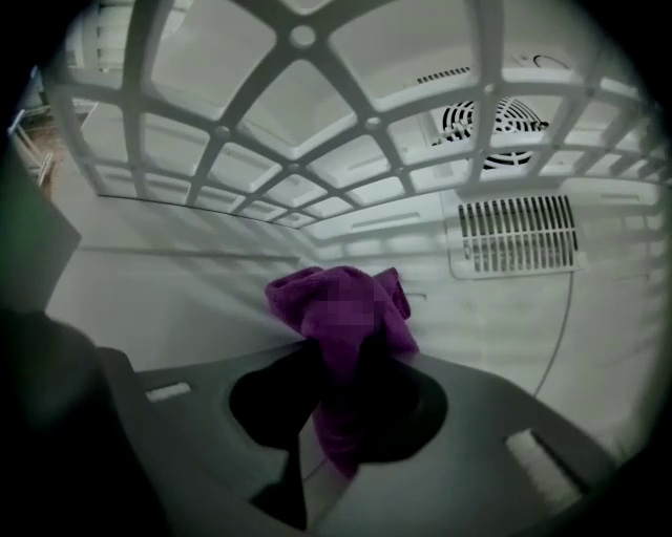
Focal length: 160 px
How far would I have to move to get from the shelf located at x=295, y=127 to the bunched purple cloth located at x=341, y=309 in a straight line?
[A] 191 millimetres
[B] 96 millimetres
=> [A]
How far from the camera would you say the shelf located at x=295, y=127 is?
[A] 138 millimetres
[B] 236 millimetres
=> [A]
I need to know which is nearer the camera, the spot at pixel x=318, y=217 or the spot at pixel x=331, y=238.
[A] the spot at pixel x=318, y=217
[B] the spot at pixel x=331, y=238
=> [A]
